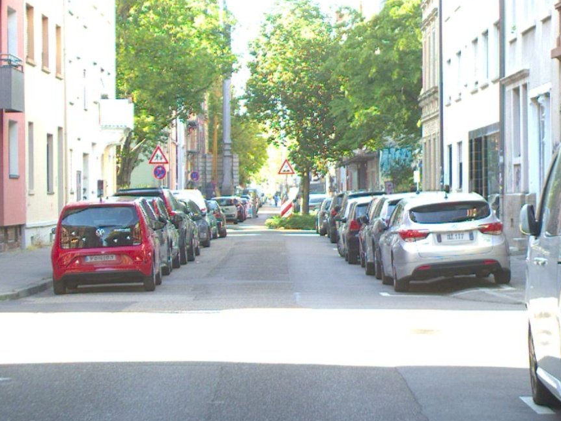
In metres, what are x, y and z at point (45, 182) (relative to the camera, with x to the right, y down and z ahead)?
(-5.94, -0.70, 56.42)

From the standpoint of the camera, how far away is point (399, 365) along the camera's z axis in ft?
61.7

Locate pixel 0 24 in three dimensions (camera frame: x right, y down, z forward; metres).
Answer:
(-6.17, -4.08, 49.37)

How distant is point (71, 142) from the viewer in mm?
64043

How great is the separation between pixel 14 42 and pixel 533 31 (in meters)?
12.1

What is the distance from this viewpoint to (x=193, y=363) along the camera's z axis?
62.0ft

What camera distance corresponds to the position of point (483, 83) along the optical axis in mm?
65672

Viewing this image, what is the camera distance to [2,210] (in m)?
48.7

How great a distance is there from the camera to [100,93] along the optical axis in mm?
72918

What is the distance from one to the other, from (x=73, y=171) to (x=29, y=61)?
11.0m

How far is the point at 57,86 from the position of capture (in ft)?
197

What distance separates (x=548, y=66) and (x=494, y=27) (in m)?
14.2

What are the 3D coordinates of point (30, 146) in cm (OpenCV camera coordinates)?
(-619, -156, 5537)

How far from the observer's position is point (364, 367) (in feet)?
60.4

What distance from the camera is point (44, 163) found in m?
56.0
